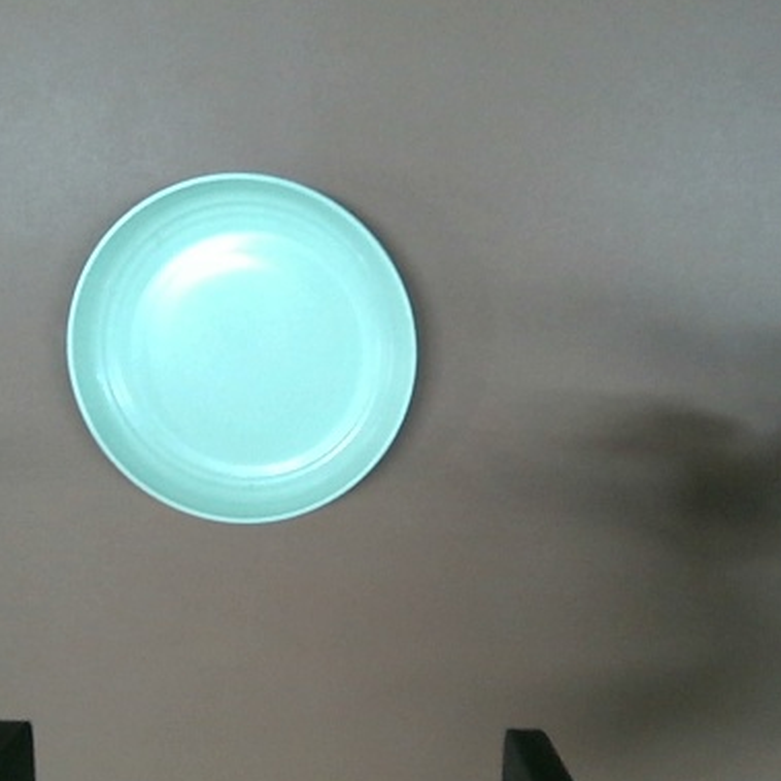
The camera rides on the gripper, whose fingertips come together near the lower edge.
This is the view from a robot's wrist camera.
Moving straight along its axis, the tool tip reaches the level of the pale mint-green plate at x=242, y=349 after 31.9 cm.
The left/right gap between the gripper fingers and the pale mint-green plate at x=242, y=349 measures 3.6 cm left.
